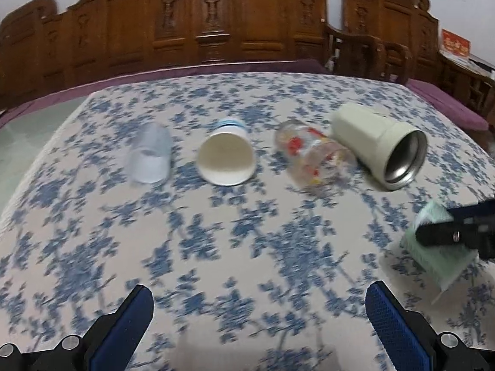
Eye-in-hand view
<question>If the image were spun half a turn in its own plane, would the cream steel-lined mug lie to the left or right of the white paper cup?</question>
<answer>Left.</answer>
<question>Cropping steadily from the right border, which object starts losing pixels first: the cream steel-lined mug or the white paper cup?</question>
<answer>The cream steel-lined mug.</answer>
